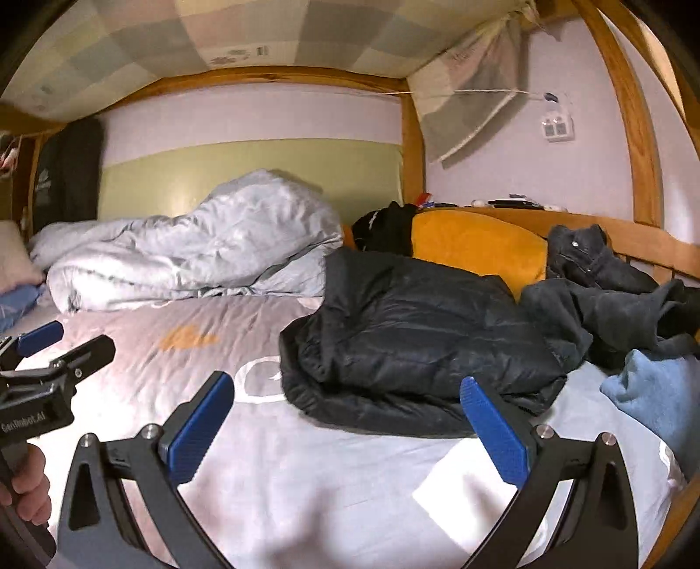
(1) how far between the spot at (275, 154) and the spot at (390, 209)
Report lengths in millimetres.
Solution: I'd say 507 millimetres.
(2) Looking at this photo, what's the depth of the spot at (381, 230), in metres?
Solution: I'd estimate 0.846 metres.
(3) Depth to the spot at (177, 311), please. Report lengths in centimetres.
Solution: The camera is 54.2 centimetres from the spot at (177, 311).
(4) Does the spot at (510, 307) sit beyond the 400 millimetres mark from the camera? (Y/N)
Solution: N.
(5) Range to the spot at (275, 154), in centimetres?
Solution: Close to 93.3 centimetres.
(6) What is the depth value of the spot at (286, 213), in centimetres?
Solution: Somewhere near 65.2 centimetres.
